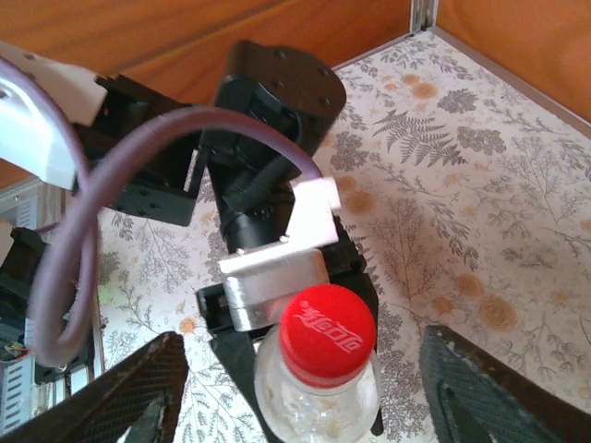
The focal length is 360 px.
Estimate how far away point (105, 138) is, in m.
0.206
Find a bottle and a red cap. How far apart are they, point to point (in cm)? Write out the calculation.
Bottle: at (317, 366), depth ≈ 10.0 cm
Red cap: at (327, 329), depth ≈ 10.4 cm
Difference across the image ≈ 1.0 cm
Depth difference = 10.4 - 10.0 = 0.4 cm
Distance = sqrt(difference across the image^2 + depth difference^2) = sqrt(1.0^2 + 0.4^2) = 1.1 cm
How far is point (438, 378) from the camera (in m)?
0.084
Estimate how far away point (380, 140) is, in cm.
55.9
